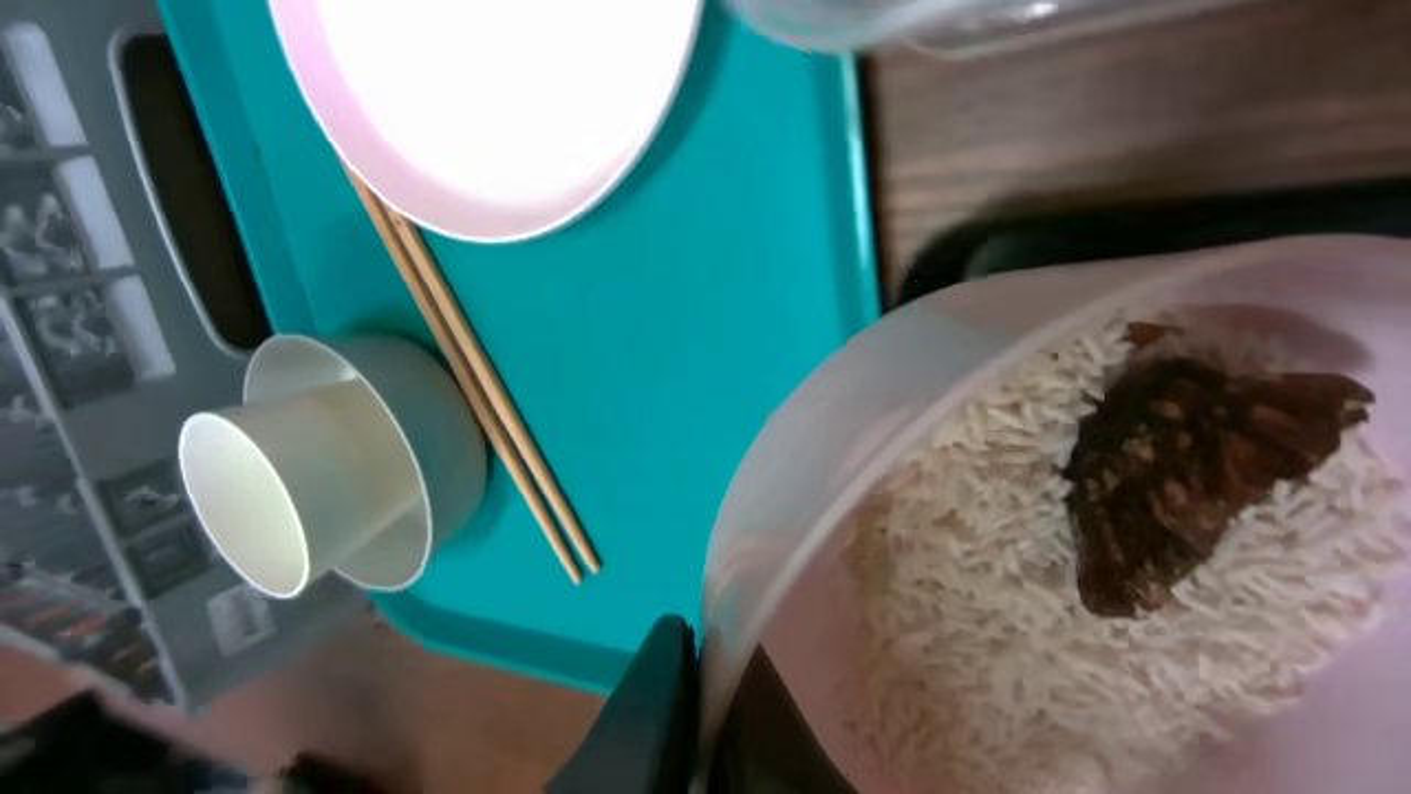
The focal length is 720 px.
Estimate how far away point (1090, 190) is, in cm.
18.3
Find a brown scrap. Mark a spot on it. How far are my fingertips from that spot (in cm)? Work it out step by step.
Where the fingertips would meet: at (697, 657), depth ≈ 9.5 cm
Brown scrap: at (1202, 451), depth ≈ 11.9 cm
Forward = object depth - fingertip depth = 11.9 - 9.5 = 2.4 cm
Right of the fingertips ≈ 8.5 cm
Down from the fingertips ≈ -2.5 cm
Distance = √(forward² + right² + down²) = √(2.4² + 8.5² + (-2.5)²) = 9.2 cm
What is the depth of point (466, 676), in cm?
40.7
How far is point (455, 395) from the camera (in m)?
0.308
